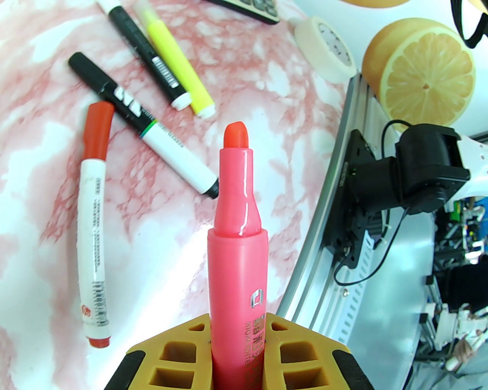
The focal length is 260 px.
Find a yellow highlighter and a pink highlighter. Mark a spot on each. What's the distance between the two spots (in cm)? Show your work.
Yellow highlighter: pixel (165, 43), depth: about 17.0 cm
Pink highlighter: pixel (238, 240), depth: about 5.4 cm
Gap in the image plane: about 14.1 cm
Depth gap = 17.0 - 5.4 = 11.6 cm
Straight-line distance = sqrt(gap in the image plane^2 + depth gap^2) = sqrt(14.1^2 + 11.6^2) = 18.3 cm
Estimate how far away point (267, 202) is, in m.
0.217
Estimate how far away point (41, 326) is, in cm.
9.8
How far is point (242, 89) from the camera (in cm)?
22.6
